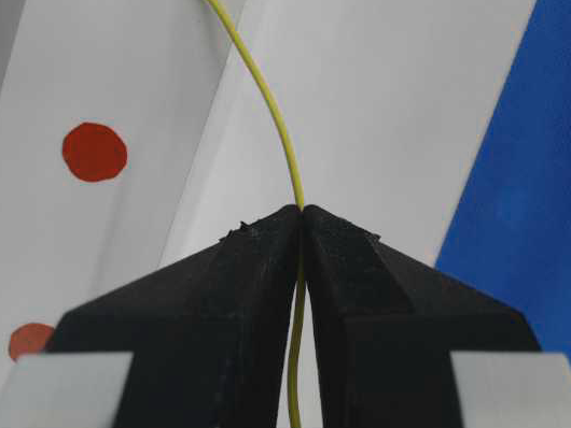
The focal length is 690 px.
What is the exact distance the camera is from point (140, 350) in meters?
0.07

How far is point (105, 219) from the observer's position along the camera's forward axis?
188 mm

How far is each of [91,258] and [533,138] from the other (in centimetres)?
14.8

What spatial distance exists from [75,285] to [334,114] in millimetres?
91

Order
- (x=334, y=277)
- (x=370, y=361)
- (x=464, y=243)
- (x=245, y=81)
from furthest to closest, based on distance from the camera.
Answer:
(x=464, y=243) > (x=245, y=81) > (x=334, y=277) > (x=370, y=361)

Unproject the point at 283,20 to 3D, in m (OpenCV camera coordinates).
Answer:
(0.000, -0.057, 0.201)

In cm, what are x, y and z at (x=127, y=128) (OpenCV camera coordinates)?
(-4.2, -2.3, 18.2)

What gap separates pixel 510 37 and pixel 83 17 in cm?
12.9

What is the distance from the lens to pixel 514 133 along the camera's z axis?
8.98 inches

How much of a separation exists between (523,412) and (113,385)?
39 millimetres

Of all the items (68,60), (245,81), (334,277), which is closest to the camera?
(334,277)

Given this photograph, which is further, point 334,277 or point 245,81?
point 245,81

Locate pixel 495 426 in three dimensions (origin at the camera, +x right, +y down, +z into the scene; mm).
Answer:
(19, 20, 63)

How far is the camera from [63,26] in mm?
172

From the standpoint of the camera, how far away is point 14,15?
0.567 feet

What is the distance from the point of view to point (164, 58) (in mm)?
177

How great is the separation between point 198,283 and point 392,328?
30 mm

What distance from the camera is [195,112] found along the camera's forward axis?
182 millimetres

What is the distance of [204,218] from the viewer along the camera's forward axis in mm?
214

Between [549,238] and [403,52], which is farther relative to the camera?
[549,238]

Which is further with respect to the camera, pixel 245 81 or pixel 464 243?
pixel 464 243

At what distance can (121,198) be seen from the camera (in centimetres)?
18.7

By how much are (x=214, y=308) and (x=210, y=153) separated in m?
0.13
